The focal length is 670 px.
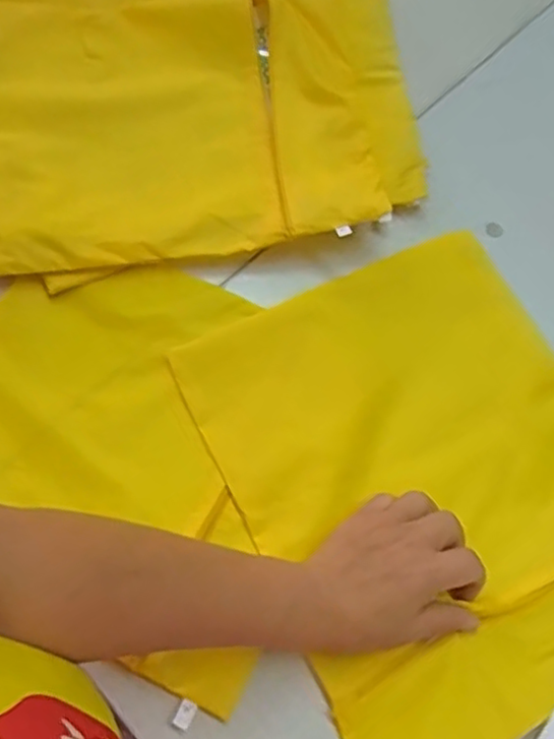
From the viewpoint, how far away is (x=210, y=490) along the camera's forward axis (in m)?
0.47

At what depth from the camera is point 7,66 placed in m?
0.55

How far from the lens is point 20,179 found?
518 mm

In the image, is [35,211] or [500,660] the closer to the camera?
[500,660]

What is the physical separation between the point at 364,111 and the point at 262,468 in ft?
1.04

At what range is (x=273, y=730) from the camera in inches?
16.75

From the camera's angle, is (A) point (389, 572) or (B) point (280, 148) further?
(B) point (280, 148)

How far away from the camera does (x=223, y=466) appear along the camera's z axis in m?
0.48

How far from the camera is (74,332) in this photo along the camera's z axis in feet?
1.67

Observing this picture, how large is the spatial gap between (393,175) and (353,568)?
12.54 inches

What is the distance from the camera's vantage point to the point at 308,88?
579 millimetres

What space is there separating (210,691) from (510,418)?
28.5 centimetres

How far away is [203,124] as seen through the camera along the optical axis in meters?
0.58

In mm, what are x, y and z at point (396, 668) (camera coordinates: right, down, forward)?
(77, 194, 442)

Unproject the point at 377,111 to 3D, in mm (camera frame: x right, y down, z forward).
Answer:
(84, -219, 577)

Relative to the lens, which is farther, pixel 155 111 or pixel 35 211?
pixel 155 111

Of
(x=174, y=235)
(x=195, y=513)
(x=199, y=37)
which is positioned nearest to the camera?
(x=195, y=513)

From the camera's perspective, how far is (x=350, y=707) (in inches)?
16.91

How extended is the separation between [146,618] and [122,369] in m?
0.22

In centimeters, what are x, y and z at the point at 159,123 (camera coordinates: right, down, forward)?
(-10.1, -21.0, 57.0)

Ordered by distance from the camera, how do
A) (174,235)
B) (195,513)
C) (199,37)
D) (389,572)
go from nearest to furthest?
(389,572) → (195,513) → (174,235) → (199,37)

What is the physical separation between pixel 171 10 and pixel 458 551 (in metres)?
0.51

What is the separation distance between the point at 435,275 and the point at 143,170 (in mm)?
251
